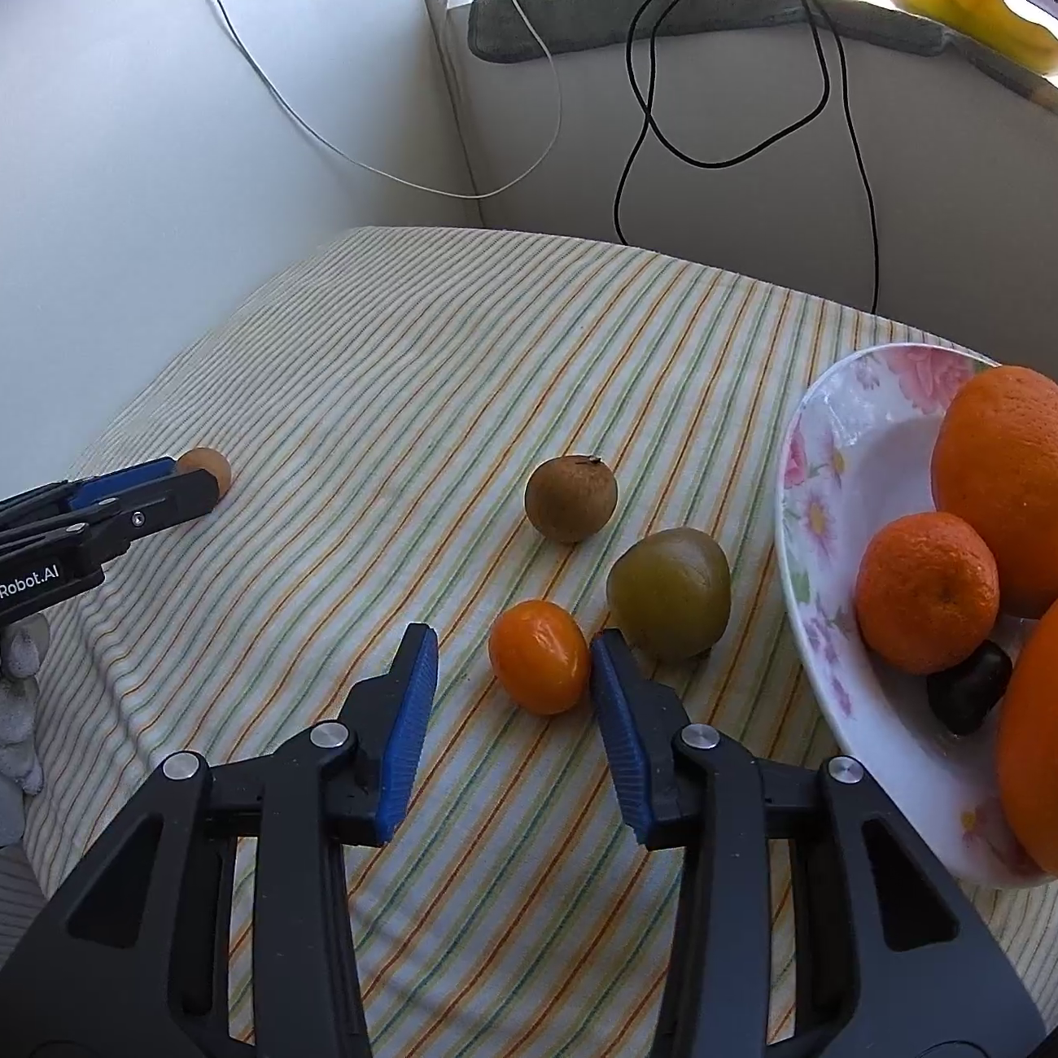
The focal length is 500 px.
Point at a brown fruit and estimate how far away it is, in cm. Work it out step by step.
Position in the image: (572, 499)
Edge pixels: (524, 500), (618, 500)
Size in the image = 618 − 524 = 94 px
Actual size ≈ 2.7 cm
Distance = focal length × actual size / size in the image = 500 × 2.7 / 94 = 14.4 cm
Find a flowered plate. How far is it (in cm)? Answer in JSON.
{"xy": [806, 456], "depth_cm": 11.6}
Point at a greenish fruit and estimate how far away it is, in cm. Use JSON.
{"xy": [670, 591], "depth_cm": 10.8}
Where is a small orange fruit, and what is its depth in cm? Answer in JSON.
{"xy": [539, 668], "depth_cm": 11.1}
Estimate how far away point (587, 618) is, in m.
0.135
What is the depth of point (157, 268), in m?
0.261
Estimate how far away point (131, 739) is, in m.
0.128
